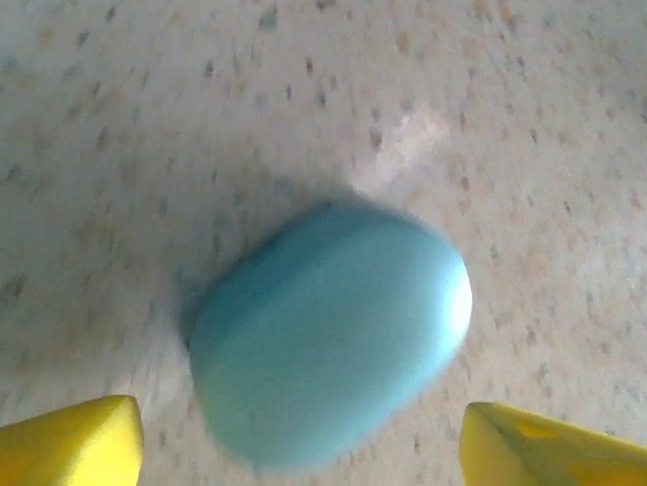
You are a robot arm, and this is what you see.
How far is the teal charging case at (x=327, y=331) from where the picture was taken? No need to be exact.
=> Approximately 0.10 m.
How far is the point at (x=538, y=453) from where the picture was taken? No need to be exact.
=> Approximately 0.07 m.
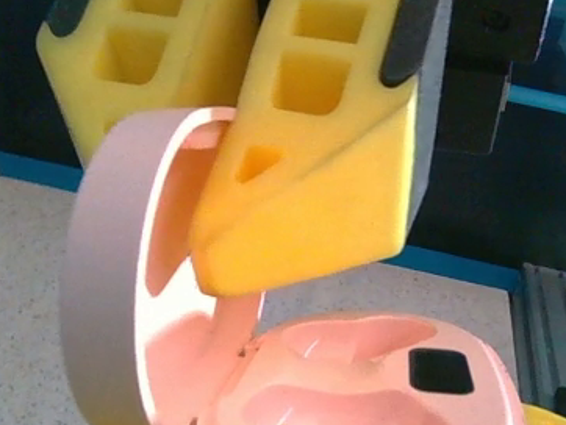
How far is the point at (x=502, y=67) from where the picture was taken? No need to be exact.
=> Approximately 0.13 m.
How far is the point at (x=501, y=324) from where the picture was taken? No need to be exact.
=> Approximately 0.62 m.
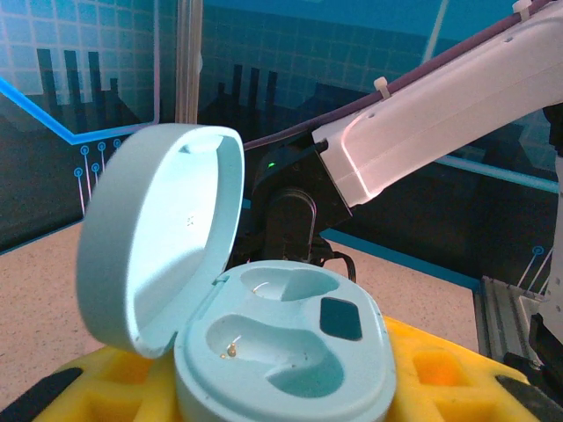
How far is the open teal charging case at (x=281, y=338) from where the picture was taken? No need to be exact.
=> Approximately 0.06 m.
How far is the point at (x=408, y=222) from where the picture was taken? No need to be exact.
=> Approximately 0.70 m.
